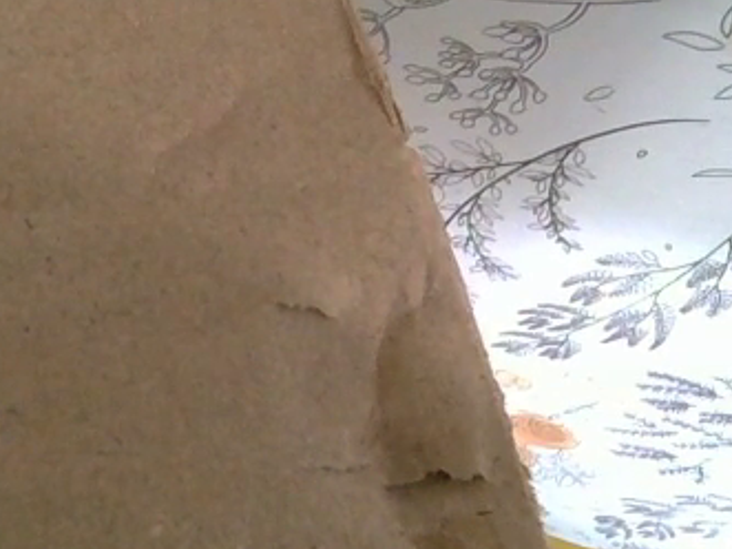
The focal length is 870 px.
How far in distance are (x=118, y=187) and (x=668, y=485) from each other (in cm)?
32.4

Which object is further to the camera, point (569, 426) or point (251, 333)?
point (569, 426)

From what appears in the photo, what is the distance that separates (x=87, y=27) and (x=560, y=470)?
1.119 ft

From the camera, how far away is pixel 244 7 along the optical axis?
73 mm

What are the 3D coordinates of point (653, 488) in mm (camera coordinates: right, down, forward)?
(111, 83, 355)

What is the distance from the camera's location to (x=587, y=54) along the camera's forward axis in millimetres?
183

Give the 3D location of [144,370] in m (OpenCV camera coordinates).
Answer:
(-0.016, 0.007, 0.061)

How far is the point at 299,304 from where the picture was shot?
2.60 inches

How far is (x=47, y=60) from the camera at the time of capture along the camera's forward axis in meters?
0.067

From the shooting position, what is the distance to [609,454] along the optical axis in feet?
1.131

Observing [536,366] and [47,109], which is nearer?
[47,109]

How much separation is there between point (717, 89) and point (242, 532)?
15.3 centimetres

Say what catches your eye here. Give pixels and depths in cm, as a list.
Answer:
- cardboard (111,268): 6.3 cm

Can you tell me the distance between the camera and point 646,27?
0.172 meters

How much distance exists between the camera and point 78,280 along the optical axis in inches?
2.43

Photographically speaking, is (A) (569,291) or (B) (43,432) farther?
(A) (569,291)

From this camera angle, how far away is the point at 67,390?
5.9cm

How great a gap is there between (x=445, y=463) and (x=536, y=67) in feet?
0.466
